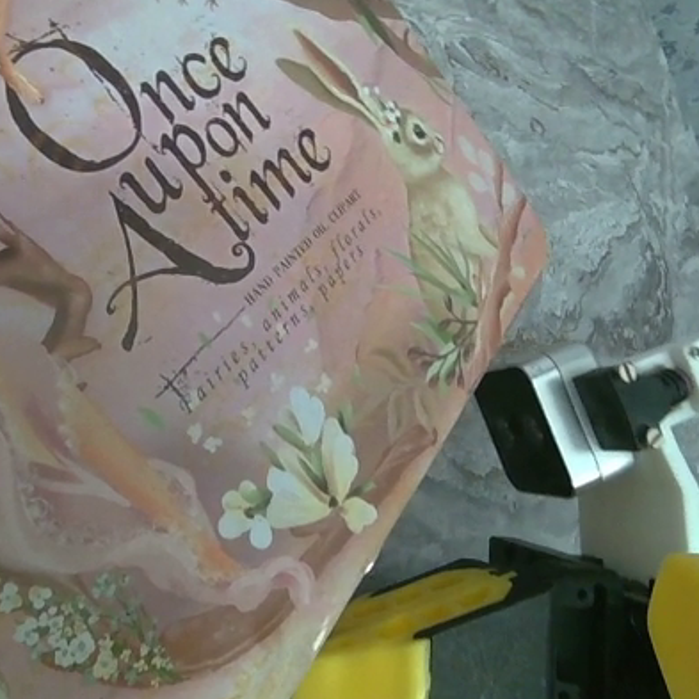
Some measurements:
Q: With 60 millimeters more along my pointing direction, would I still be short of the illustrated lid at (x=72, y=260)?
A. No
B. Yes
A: A.
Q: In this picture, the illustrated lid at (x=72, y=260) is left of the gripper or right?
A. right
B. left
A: B.
